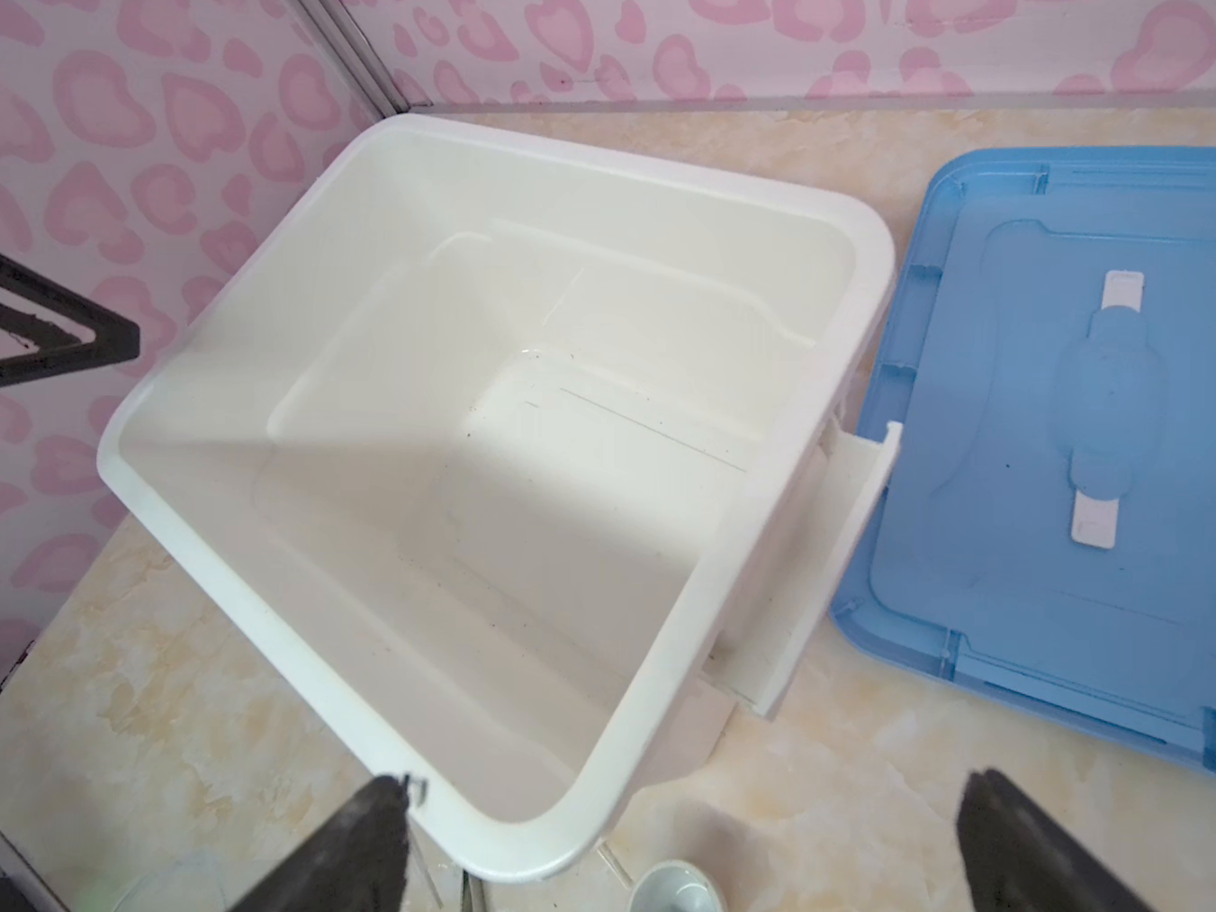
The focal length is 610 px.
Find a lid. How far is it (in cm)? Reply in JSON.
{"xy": [1150, 552], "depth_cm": 29.3}
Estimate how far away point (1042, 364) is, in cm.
34.9
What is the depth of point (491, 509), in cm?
42.1
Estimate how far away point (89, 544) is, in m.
0.599
